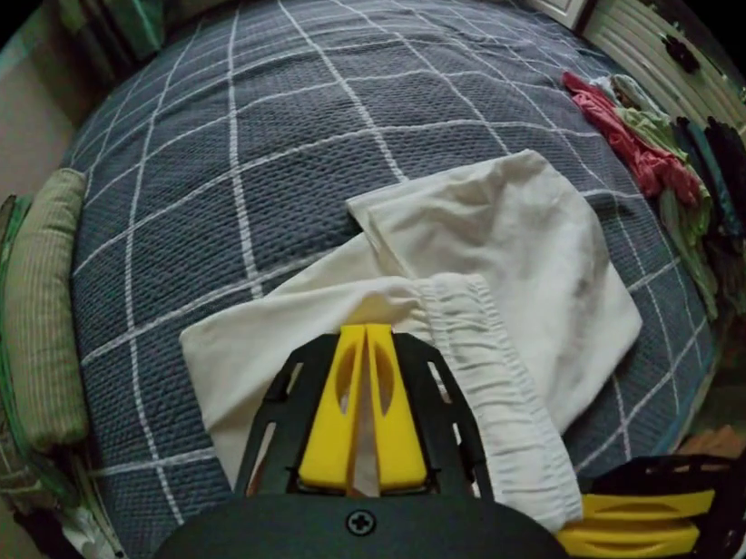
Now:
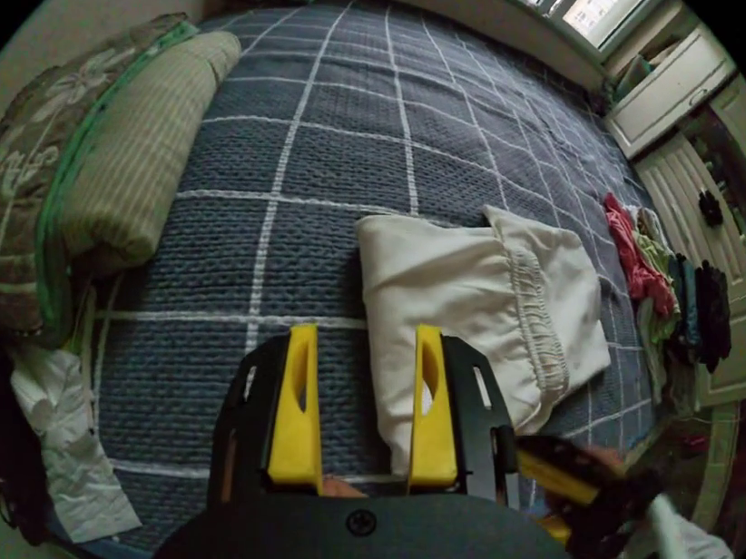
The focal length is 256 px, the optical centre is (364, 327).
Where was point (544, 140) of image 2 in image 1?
[452, 46]
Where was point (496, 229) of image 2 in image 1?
[370, 228]
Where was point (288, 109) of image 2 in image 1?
[126, 215]
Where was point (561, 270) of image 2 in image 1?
[520, 225]
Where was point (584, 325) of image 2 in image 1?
[582, 297]
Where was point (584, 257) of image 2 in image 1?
[555, 181]
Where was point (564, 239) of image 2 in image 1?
[509, 173]
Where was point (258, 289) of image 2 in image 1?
[151, 437]
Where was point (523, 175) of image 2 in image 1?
[422, 107]
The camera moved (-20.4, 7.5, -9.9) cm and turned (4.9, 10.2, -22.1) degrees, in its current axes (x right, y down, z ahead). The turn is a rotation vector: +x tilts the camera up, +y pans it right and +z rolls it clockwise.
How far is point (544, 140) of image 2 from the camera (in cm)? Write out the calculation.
In image 1: (452, 46)
Lens distortion: too large to triangulate
Estimated depth ≈ 56.5 cm
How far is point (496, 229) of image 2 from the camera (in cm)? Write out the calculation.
In image 1: (370, 228)
Lens distortion: too large to triangulate
Estimated depth ≈ 34.2 cm
